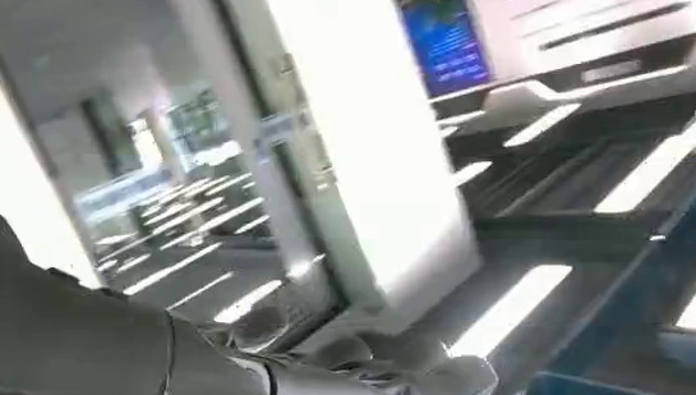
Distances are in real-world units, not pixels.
The direct distance between point (396, 185) and point (400, 326) works out to 3 feet.
Point (364, 169) sits 10 feet from the camera.
The depth of point (396, 185) is 11 feet.
The photo places point (400, 326) at a depth of 11 feet.
